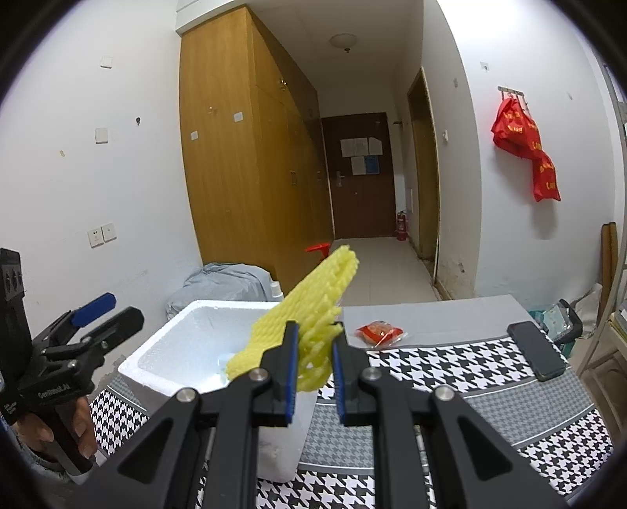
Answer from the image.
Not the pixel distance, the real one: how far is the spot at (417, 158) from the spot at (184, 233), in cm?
243.5 centimetres

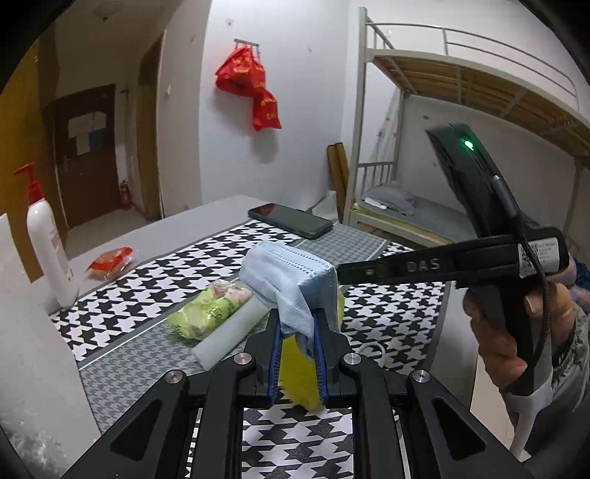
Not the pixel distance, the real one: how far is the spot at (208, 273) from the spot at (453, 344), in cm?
31.2 centimetres

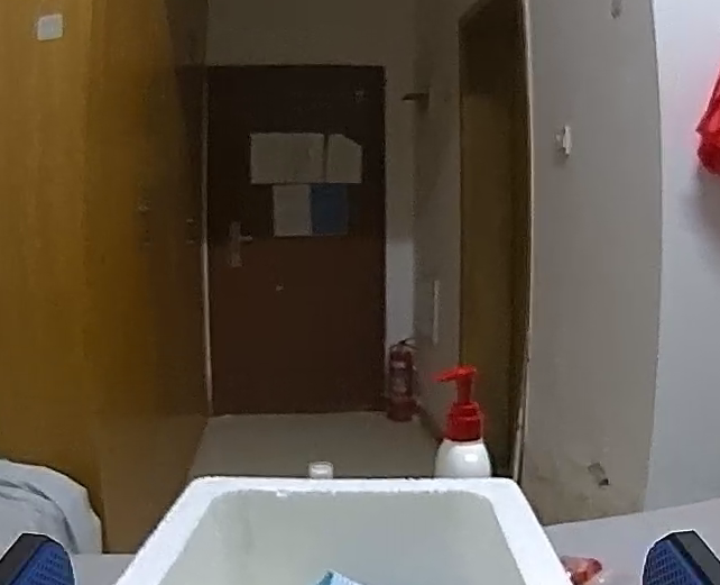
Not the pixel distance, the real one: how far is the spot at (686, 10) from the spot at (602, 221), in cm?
60.5 centimetres

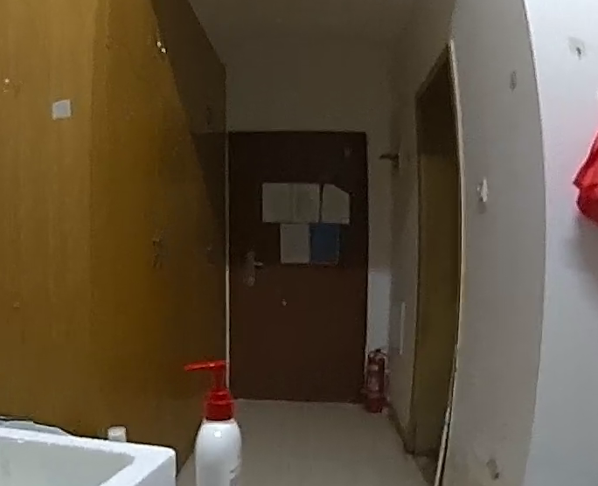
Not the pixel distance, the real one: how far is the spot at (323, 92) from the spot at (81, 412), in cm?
323.1 centimetres

